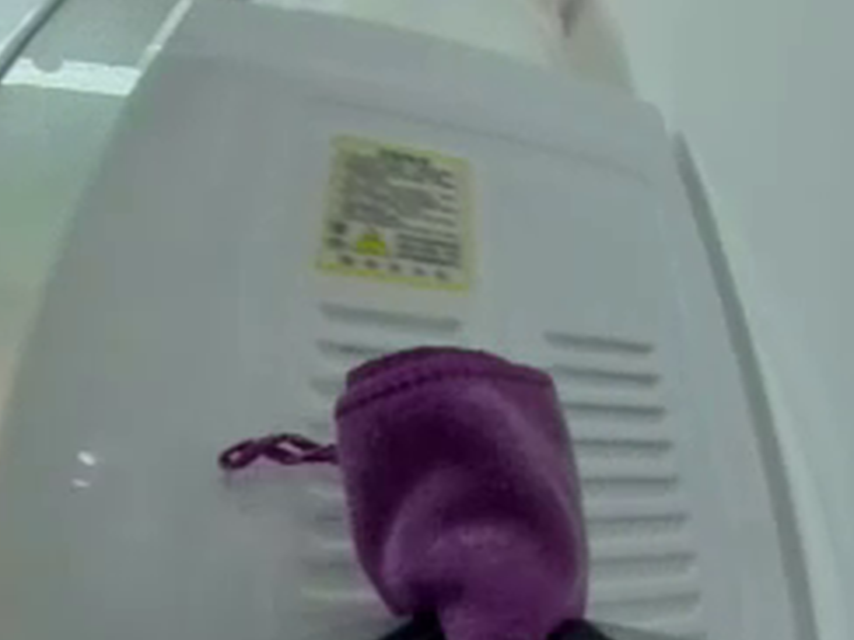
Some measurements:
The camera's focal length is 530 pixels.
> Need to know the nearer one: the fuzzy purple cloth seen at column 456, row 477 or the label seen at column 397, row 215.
the fuzzy purple cloth
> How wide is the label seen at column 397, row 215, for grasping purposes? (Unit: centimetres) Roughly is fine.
approx. 6 centimetres
